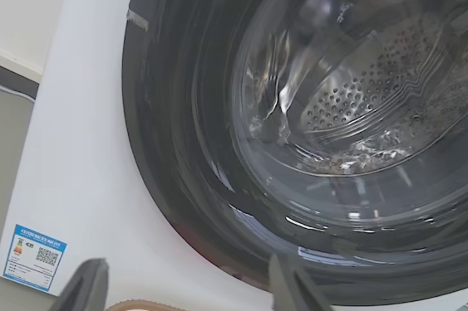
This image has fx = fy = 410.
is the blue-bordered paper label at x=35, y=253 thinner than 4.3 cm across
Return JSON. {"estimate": false}
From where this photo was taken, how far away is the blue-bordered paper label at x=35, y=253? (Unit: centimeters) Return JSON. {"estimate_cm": 51.6}
